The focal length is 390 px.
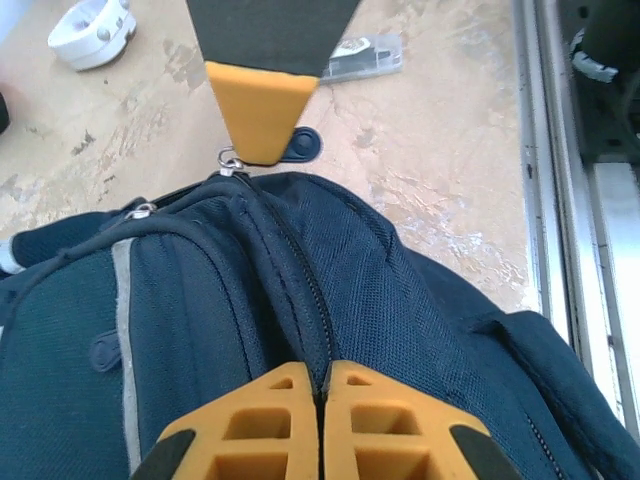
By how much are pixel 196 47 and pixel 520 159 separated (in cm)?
38.1

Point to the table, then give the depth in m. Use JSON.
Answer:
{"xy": [440, 180], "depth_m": 0.299}

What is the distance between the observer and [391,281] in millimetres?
129

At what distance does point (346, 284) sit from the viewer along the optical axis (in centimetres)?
12.5

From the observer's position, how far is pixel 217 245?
13.9 cm

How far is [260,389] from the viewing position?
0.077m

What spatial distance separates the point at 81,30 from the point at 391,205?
0.453 m

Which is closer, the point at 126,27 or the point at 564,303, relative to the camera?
the point at 564,303

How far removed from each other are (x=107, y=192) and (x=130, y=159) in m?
0.041

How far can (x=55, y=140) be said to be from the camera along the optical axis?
1.446ft

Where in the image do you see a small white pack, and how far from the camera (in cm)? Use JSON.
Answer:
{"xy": [365, 58], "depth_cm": 36.8}

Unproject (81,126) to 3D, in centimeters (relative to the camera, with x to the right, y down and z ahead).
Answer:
(-26.8, -12.9, 44.2)

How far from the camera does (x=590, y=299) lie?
23.7 centimetres

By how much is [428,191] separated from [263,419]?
0.253 meters

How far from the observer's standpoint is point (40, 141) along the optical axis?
0.446 m

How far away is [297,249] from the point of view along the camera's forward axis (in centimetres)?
12.2

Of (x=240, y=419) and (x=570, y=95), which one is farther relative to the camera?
(x=570, y=95)

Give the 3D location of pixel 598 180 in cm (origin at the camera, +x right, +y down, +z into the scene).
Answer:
(19.8, -4.2, 27.2)

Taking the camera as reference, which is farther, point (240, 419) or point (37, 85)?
point (37, 85)
